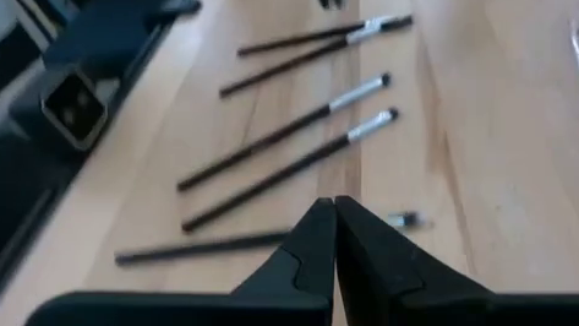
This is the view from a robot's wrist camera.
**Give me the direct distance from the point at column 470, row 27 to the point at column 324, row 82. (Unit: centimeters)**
~11.5 cm

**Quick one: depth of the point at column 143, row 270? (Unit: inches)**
~7.9 in

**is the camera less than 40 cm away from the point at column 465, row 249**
yes

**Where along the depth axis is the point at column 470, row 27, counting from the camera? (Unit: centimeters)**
~28.2 cm

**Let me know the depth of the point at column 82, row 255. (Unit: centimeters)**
~21.6 cm

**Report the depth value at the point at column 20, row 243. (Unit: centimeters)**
~23.0 cm

